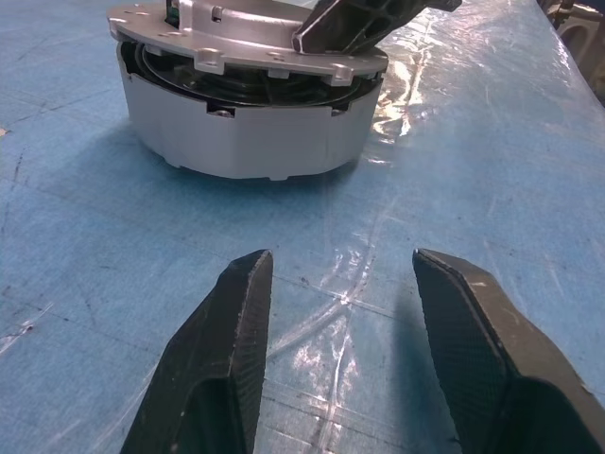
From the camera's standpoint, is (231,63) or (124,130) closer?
(231,63)

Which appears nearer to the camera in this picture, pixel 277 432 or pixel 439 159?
pixel 277 432

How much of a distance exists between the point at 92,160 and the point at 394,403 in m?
0.125

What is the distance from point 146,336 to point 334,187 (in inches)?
3.21

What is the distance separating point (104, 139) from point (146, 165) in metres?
0.024

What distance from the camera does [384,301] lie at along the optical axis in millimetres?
105

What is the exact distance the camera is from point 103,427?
0.074 meters

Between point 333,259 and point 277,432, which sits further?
point 333,259

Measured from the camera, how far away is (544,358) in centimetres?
6.1

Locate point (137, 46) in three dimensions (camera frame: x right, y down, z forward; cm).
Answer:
(-5.6, -6.2, 12.1)

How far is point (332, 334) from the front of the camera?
0.096 m

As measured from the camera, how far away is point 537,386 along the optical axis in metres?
0.059

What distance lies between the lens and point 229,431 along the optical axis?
66 millimetres

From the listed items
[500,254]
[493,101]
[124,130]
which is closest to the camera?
[500,254]

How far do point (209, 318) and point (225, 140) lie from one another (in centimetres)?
6.5

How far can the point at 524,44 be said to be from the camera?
12.76 inches

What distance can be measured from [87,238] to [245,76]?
68 millimetres

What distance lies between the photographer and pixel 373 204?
13.5cm

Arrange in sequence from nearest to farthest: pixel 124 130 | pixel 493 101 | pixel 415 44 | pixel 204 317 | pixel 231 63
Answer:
pixel 204 317 < pixel 231 63 < pixel 124 130 < pixel 493 101 < pixel 415 44

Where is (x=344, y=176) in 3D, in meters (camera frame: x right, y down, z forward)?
(0.015, -0.021, 0.145)

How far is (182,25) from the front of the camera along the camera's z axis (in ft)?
0.382

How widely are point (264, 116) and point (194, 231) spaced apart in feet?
0.138

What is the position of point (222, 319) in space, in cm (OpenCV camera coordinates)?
(-1.6, 1.8, 7.4)
